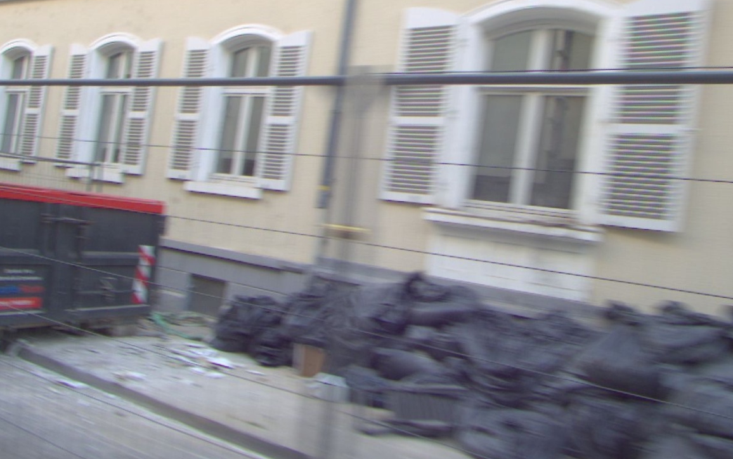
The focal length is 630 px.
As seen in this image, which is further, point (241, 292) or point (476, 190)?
point (241, 292)

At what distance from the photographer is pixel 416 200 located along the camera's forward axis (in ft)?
22.8

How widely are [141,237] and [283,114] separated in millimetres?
2356

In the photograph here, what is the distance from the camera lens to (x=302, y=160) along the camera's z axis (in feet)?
26.5

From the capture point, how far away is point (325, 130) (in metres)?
7.88

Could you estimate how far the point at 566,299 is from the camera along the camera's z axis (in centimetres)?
605

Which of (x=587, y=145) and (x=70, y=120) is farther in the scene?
(x=70, y=120)

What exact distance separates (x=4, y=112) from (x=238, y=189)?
640cm

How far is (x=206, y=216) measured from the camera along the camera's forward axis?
8.88 metres

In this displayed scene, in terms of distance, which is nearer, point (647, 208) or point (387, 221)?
point (647, 208)

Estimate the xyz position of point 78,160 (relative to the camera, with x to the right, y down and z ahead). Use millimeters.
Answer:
(-4743, -1092, 10590)

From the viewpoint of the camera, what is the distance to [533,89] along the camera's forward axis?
1667mm

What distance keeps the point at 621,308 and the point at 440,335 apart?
172 centimetres

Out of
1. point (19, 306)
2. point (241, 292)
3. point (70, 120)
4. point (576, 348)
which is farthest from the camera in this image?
point (70, 120)

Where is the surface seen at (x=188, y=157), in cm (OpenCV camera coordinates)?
(-255, -99, 911)

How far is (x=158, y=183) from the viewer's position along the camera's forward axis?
31.0 ft

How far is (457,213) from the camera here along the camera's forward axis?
6.79 meters

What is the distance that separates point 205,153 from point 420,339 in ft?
15.4

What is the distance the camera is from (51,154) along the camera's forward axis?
1099 cm

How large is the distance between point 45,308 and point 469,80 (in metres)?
5.85

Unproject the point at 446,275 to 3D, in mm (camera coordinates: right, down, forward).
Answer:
(866, 481, 6763)

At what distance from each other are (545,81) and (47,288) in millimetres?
6049

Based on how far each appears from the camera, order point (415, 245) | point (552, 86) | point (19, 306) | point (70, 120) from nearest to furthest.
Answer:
point (552, 86) → point (19, 306) → point (415, 245) → point (70, 120)
